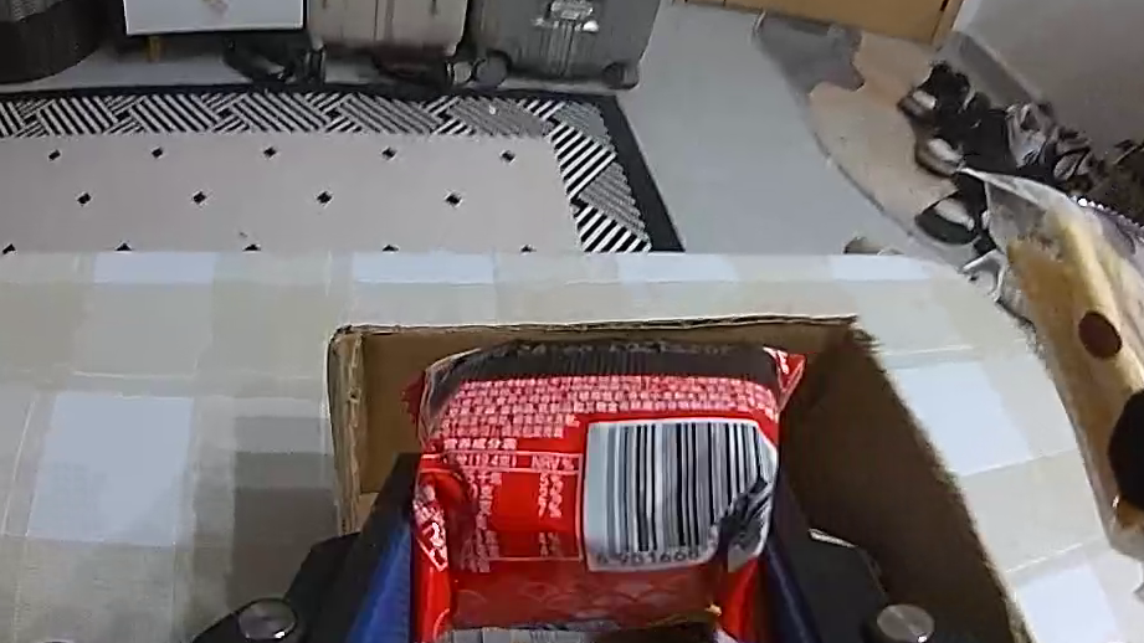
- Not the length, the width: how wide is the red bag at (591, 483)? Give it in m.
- ~0.048 m.
